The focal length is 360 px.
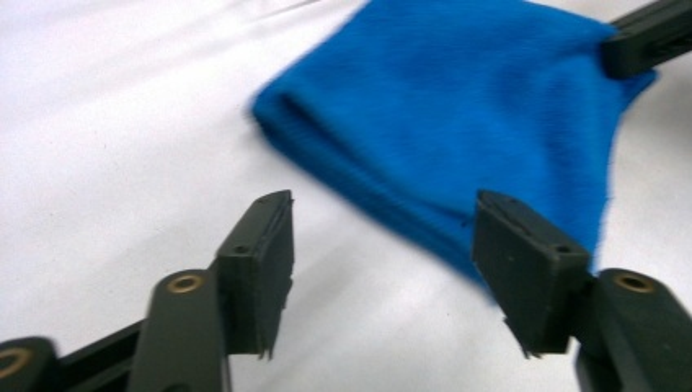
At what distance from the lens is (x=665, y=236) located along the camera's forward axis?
0.174 metres

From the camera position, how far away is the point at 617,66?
0.179 meters

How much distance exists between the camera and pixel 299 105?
0.538 ft

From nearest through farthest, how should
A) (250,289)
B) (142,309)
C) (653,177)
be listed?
(250,289) < (142,309) < (653,177)

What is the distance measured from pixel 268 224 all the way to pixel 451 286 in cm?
9.5

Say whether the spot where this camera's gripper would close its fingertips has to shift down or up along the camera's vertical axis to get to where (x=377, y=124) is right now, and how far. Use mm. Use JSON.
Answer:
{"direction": "up", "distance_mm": 41}

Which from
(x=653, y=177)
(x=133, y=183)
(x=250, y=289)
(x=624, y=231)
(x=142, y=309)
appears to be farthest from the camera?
(x=653, y=177)

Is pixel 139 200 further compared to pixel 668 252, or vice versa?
pixel 668 252

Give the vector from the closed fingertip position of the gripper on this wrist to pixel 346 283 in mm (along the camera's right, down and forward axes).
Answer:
(-9, 27, 28)

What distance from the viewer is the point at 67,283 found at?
12.7 cm

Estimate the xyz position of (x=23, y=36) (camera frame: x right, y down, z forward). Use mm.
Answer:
(-165, -82, 180)

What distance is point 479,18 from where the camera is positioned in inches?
7.26

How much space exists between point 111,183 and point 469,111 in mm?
169

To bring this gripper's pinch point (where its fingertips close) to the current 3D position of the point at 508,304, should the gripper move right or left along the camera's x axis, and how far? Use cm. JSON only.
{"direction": "right", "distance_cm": 2.9}

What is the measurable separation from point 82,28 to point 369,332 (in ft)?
0.702

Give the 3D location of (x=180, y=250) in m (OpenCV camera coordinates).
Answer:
(-0.065, 0.021, 0.139)

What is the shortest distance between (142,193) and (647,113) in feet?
0.941

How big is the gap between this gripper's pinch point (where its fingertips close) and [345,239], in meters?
0.040

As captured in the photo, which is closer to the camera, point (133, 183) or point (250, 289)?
point (250, 289)

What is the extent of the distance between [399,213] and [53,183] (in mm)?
144

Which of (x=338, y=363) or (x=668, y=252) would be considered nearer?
(x=338, y=363)

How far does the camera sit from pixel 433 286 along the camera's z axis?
0.477 feet

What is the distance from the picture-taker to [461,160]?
16.7 centimetres

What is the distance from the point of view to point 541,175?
168mm

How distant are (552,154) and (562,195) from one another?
0.022 meters

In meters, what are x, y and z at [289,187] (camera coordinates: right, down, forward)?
(-0.025, -0.004, 0.159)

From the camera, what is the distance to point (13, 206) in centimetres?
13.8
